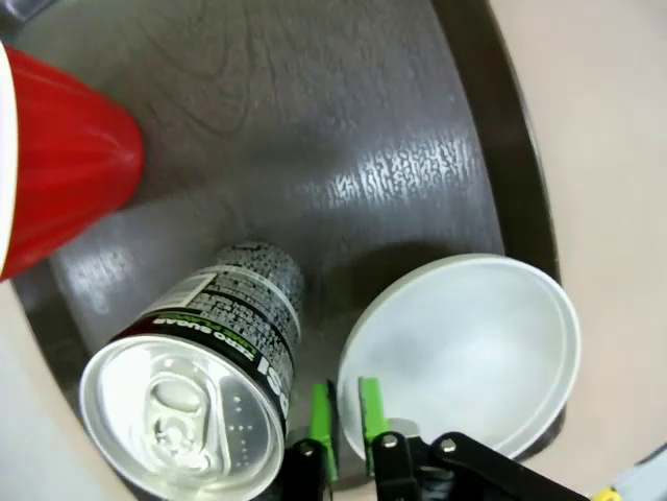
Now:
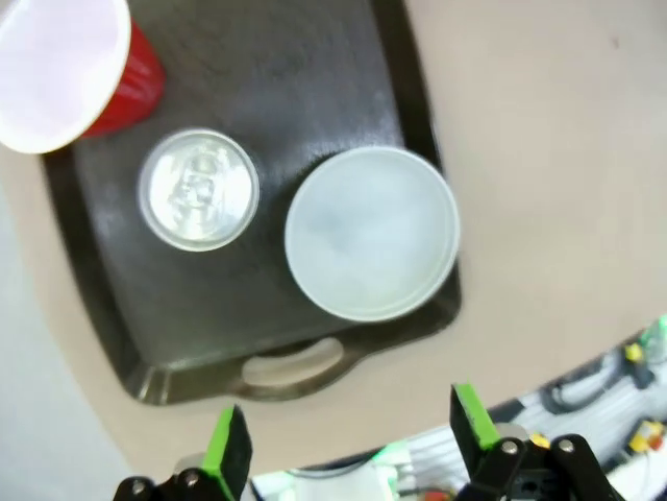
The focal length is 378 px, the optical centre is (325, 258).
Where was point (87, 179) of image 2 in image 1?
[65, 287]
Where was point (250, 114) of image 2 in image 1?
[274, 196]
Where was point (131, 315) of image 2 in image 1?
hidden
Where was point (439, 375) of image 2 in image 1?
hidden
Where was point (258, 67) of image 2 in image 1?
[281, 121]
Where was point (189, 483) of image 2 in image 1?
on the gripper
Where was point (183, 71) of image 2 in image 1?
[170, 135]
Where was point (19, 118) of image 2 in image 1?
out of view
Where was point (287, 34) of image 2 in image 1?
[320, 66]
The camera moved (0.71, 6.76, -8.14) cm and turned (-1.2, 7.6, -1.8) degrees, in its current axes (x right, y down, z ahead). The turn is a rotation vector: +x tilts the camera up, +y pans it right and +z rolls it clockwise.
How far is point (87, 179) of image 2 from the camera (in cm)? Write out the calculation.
In image 1: (65, 287)
Lens distortion: too large to triangulate
Depth ≈ 24.1 cm
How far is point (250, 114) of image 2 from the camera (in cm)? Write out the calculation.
In image 1: (274, 196)
Lens distortion: too large to triangulate
Depth ≈ 24.9 cm
